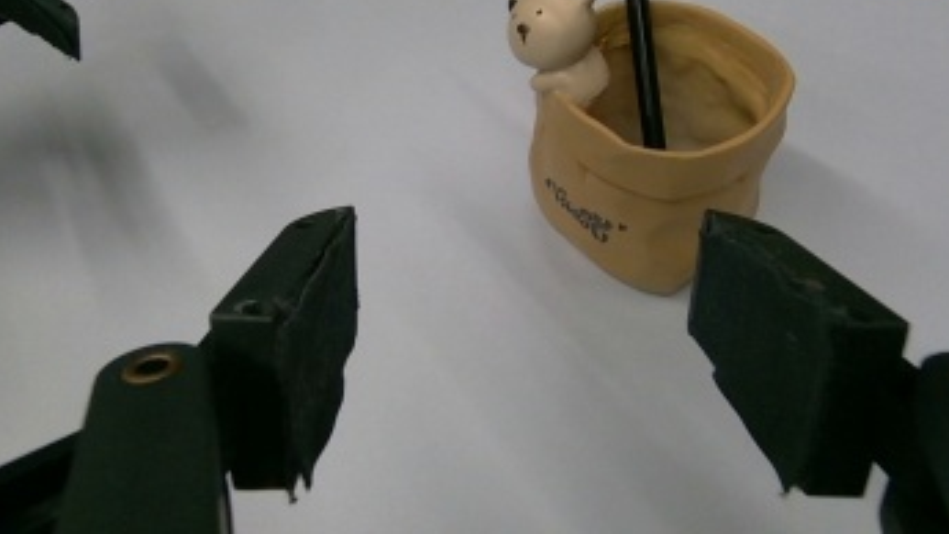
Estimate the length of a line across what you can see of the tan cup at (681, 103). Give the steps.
Physical size ≈ 9.2 cm
Endpoints: (585, 251), (735, 23)
Size in the image = √((735 − 585)² + (251 − 23)²) = 273 px
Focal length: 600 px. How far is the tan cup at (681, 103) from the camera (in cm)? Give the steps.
Distance = focal length × physical size / size in the image = 600 × 9.2 / 273 = 20.2 cm
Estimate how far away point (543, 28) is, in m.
0.17
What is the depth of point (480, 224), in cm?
25.8
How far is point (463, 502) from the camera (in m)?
0.19
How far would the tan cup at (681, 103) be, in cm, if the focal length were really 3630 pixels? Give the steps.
Distance = focal length × physical size / size in the image = 3630 × 9.2 / 273 = 122.3 cm
